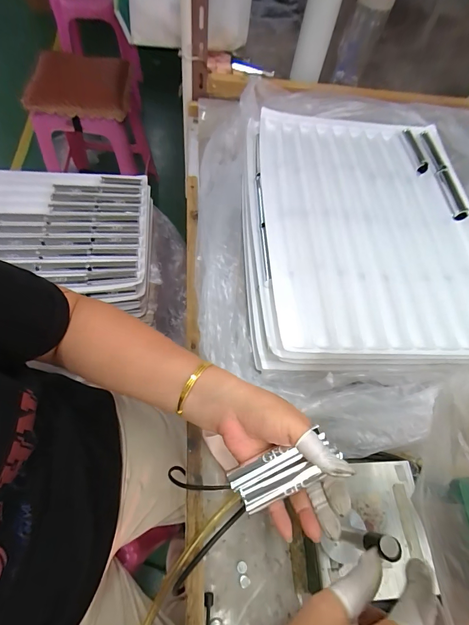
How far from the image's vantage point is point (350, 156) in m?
0.53

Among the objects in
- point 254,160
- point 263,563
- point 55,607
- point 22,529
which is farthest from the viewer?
point 254,160

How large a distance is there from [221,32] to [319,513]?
837 millimetres

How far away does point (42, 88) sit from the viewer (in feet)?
3.47

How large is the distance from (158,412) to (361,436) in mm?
296

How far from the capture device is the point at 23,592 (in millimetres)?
235

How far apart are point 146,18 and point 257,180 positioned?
0.37 metres

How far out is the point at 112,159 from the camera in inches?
58.73

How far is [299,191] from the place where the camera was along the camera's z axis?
0.47 meters

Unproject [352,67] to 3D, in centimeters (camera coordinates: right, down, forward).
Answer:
(26.4, -54.4, 74.1)

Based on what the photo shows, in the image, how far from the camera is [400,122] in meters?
0.58

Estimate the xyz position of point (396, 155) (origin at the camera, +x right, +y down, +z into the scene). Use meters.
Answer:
(0.269, -0.260, 0.544)

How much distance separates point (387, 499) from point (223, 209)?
447 millimetres

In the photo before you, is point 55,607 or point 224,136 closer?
point 55,607

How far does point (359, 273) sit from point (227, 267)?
0.18 m

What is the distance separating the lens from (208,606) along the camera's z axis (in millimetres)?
308

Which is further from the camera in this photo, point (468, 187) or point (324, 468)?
point (468, 187)

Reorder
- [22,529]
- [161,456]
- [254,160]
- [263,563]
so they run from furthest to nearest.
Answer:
[254,160]
[161,456]
[263,563]
[22,529]

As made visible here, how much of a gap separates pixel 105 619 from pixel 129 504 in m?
0.12

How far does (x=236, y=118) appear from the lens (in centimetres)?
61.8

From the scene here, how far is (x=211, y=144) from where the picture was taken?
0.66 meters

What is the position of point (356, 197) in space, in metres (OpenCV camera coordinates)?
(0.179, -0.167, 0.475)

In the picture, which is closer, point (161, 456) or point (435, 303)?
point (435, 303)
